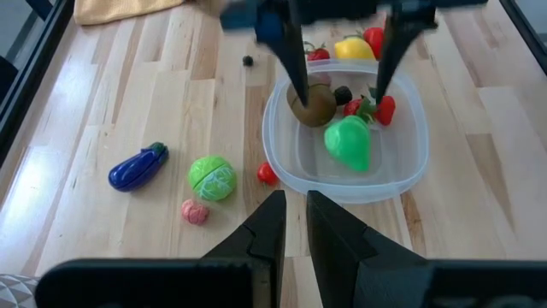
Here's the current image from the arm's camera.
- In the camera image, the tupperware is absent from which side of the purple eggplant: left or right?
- Left
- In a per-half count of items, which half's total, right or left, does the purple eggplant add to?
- Left
